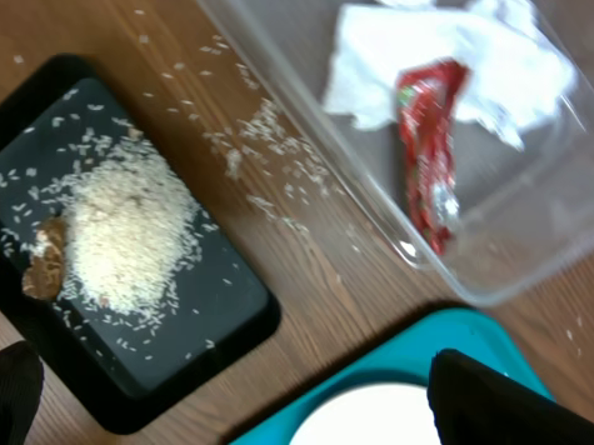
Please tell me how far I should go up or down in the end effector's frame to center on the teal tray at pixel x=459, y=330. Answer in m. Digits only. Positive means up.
-0.168
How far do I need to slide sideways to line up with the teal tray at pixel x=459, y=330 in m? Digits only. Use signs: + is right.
0.193
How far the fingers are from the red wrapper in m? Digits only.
0.273
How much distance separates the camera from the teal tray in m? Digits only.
0.351
